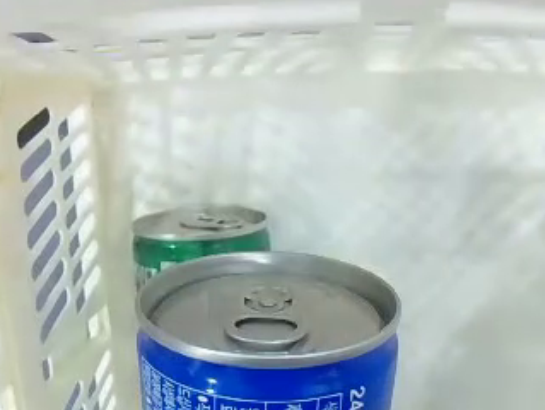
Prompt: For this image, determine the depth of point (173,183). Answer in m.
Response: about 0.256 metres

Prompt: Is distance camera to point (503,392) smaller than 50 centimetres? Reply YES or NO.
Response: YES

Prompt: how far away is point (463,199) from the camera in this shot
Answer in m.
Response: about 0.239 metres

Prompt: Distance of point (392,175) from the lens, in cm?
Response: about 24.2 centimetres

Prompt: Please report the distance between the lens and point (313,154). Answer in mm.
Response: about 245 millimetres

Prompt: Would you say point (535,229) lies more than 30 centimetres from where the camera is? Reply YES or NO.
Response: NO

